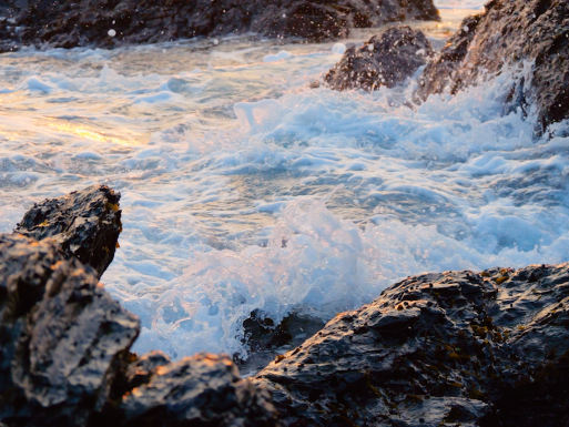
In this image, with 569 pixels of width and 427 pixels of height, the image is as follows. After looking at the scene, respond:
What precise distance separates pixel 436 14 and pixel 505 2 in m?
9.24

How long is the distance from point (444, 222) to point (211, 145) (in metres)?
3.19

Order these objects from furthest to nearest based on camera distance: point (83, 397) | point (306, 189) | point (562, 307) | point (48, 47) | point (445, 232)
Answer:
point (48, 47), point (306, 189), point (445, 232), point (562, 307), point (83, 397)

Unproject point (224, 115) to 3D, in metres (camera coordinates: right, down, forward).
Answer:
(-0.85, -1.39, 8.77)

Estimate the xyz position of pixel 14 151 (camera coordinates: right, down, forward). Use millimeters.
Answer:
(-3140, -724, 7057)

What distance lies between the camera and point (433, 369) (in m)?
2.48

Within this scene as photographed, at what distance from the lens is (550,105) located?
6681 millimetres

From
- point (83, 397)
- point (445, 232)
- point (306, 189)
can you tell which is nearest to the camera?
point (83, 397)

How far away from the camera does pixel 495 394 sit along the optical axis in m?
2.42

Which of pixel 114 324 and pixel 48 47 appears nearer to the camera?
pixel 114 324

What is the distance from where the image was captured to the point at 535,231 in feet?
17.0

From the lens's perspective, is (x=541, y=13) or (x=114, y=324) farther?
(x=541, y=13)

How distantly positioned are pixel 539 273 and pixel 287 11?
1263 centimetres

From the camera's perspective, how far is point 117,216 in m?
2.87

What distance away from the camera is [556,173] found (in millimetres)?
6065

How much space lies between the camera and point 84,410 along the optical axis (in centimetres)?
130

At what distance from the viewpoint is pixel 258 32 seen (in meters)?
14.2

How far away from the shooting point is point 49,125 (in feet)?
27.1

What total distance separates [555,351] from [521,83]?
17.2ft

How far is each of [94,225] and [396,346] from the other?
138 centimetres

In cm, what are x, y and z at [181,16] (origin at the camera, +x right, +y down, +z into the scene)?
(-237, -453, 1407)

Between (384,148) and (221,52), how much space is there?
647 cm

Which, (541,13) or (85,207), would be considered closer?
(85,207)
